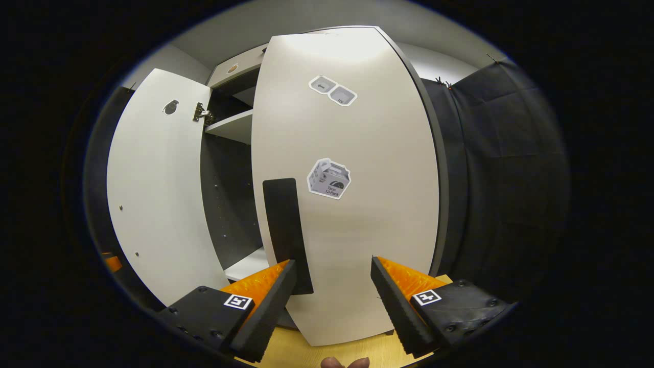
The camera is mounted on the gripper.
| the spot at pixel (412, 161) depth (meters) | 0.205 |
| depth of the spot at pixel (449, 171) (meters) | 0.768 |
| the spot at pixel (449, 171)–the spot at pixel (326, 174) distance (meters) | 0.912 |
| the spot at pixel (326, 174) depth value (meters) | 0.211 |
